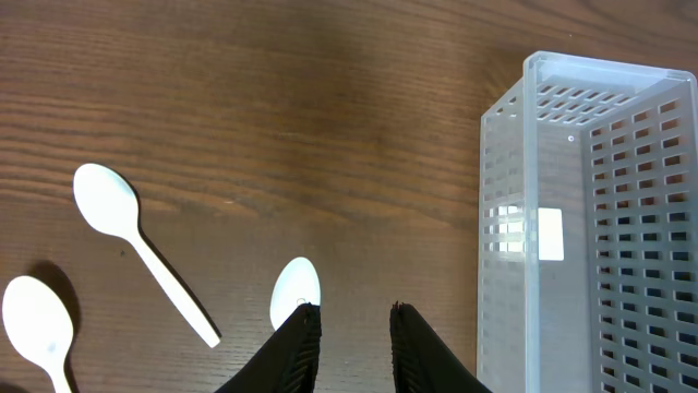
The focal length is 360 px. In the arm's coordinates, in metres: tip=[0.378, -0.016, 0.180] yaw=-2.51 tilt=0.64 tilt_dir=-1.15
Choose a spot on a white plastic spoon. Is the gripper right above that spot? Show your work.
White plastic spoon: pixel (37, 322)
Spot straight below the gripper: (312, 279)
Offset right in the picture ≈ -0.188 m
Offset up in the picture ≈ -0.028 m
Picture right, in the arm's axes = (cos(yaw), sin(yaw)) = (cos(-2.51), sin(-2.51)) = (-0.807, -0.590)
Picture up, in the arm's axes = (-sin(yaw), cos(yaw)) = (0.590, -0.807)
Move = offset right · picture right + offset up · picture up = -0.188 · (-0.807, -0.590) + (-0.028) · (0.590, -0.807) = (0.135, 0.134) m
New position = tip + move = (0.378, -0.016) + (0.135, 0.134) = (0.513, 0.118) m
Distance to move = √(0.135² + 0.134²) = 0.190 m
Lined up (within 0.02 m)? 0.190 ≥ 0.02, so no
